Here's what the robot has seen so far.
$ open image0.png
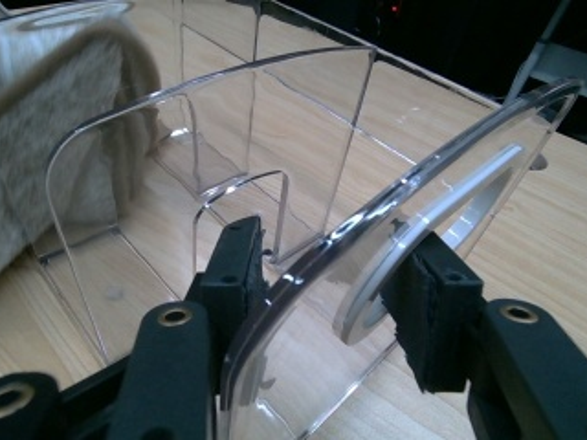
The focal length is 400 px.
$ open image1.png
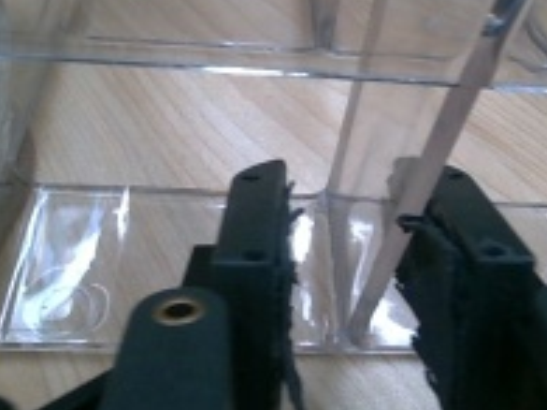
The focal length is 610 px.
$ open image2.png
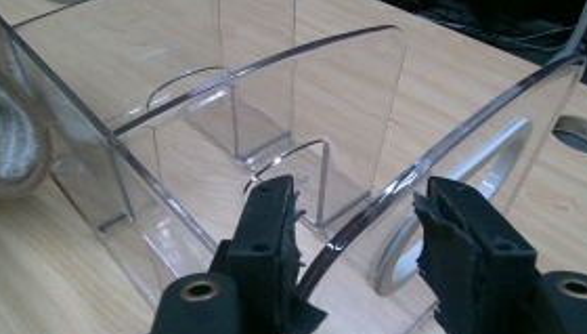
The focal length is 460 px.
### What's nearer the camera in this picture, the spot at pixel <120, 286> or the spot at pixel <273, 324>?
spot at pixel <273, 324>

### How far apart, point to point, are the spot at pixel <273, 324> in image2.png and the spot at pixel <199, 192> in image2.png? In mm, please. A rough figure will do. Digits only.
216

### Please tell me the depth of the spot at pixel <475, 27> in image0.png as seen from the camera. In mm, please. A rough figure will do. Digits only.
1565

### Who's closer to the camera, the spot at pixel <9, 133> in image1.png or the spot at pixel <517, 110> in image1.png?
spot at pixel <9, 133> in image1.png

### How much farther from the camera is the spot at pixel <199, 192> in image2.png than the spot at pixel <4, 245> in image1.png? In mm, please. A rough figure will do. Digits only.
147

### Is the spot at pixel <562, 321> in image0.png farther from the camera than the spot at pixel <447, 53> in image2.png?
nope

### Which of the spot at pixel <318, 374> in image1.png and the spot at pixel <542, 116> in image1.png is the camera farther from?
spot at pixel <542, 116> in image1.png

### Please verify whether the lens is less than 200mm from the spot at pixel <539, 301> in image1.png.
yep

